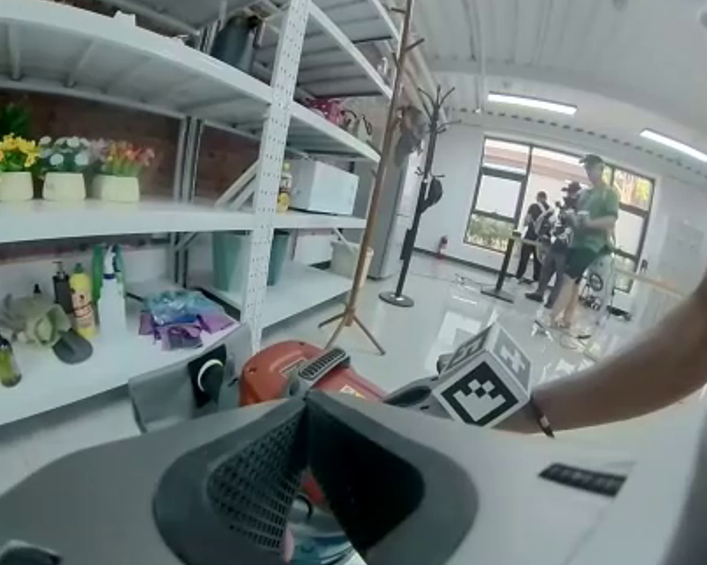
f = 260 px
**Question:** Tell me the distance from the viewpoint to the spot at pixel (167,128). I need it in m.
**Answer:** about 0.949 m

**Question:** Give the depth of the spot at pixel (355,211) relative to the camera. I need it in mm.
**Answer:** about 2571 mm

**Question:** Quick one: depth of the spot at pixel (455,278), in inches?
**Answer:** about 148.1 in

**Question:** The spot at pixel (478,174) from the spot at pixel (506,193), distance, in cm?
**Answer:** about 67.5 cm

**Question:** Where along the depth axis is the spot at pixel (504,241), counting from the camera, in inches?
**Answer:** about 200.1 in

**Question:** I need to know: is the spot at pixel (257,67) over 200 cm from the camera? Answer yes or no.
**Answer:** no

